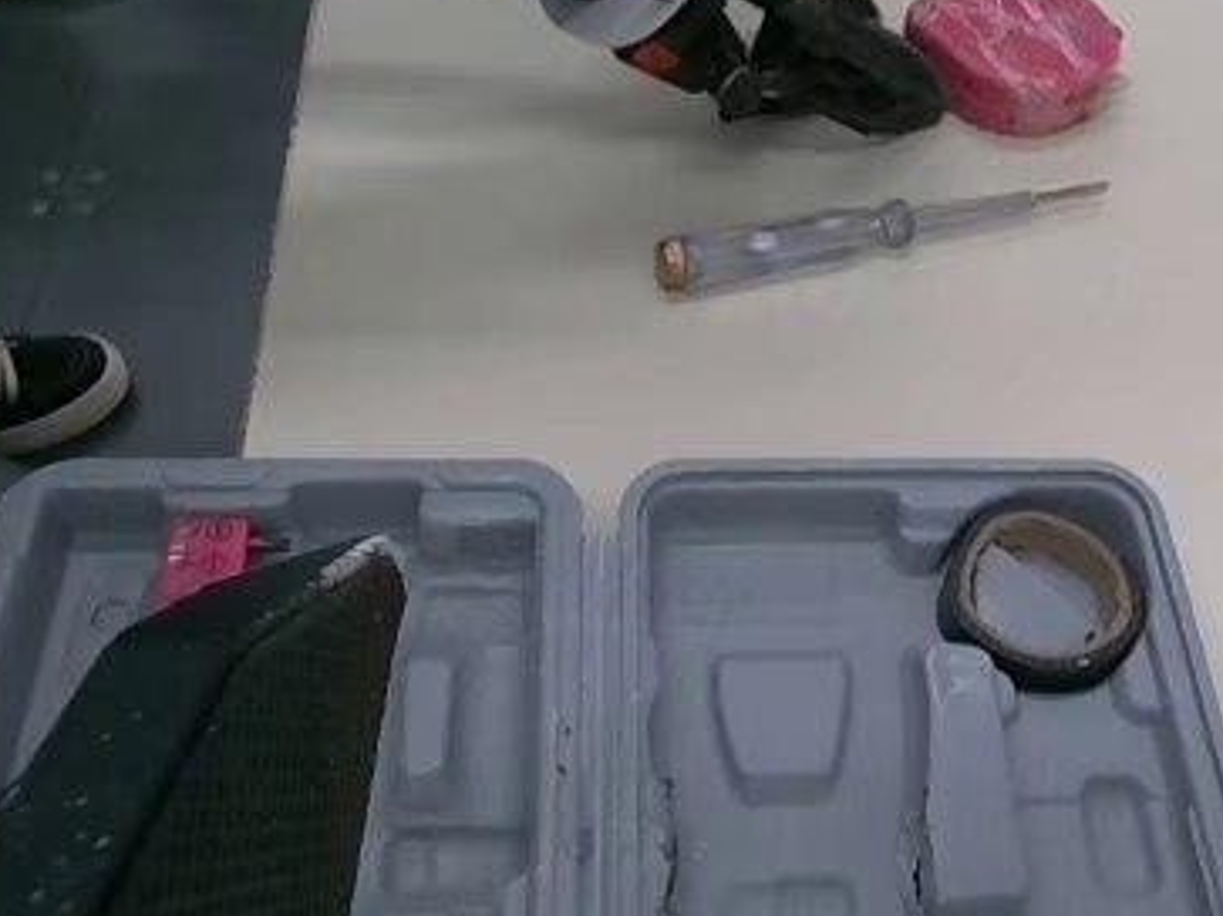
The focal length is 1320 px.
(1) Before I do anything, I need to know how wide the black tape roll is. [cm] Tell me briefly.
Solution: Probably around 4.2 cm.
